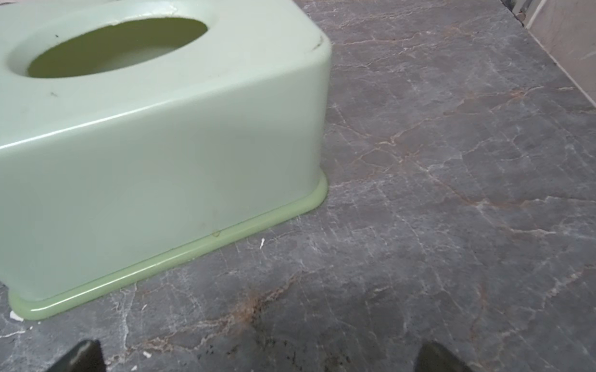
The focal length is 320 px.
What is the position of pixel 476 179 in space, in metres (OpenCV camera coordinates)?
(0.118, -0.005, 0.232)

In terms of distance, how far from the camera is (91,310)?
0.537 ft

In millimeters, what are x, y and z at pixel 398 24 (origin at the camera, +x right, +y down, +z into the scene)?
(102, -158, 344)

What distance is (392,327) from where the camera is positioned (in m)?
0.17

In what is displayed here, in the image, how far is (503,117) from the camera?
0.27m

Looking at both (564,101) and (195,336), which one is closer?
(195,336)

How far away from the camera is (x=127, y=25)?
0.15m

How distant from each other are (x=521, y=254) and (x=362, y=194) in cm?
9.3

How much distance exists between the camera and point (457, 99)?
28.0 centimetres

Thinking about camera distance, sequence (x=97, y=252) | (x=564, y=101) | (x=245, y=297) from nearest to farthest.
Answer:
(x=97, y=252) < (x=245, y=297) < (x=564, y=101)

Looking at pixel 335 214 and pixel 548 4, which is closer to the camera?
pixel 335 214

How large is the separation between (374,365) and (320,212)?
82 millimetres

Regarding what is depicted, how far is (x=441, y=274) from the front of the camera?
0.626 feet

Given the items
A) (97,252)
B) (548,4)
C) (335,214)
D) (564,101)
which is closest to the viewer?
(97,252)

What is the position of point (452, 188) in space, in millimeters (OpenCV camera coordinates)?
(101, 1, 227)

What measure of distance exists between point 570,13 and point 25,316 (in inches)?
20.59

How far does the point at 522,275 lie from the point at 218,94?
0.19 meters

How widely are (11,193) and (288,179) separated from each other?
123 millimetres

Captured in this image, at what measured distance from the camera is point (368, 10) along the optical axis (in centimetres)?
35.9

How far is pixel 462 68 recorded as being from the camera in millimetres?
306

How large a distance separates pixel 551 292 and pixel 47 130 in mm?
248

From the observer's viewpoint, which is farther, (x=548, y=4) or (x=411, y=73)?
(x=548, y=4)

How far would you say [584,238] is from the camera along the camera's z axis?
0.21m
